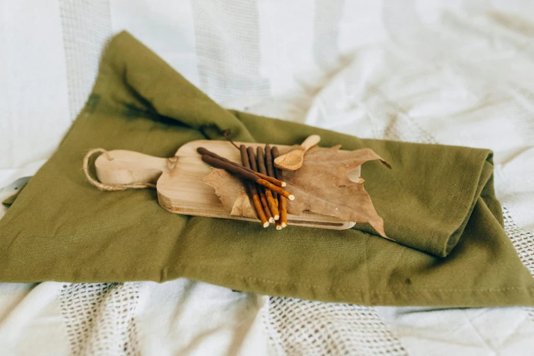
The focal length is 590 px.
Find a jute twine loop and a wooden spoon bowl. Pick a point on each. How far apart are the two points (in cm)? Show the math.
Jute twine loop: at (109, 185), depth ≈ 86.7 cm
Wooden spoon bowl: at (297, 155), depth ≈ 84.4 cm
Offset across the image ≈ 27.7 cm
Depth offset = 86.7 − 84.4 = 2.3 cm
Straight-line distance = √(offset across the image² + depth offset²) = √(27.7² + 2.3²) = 27.8 cm
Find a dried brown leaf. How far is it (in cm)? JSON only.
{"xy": [313, 187], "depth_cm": 77.5}
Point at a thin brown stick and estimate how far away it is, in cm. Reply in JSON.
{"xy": [243, 167], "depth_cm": 81.0}
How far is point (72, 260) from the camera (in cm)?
74.3
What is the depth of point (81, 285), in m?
0.743
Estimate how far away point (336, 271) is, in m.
0.727
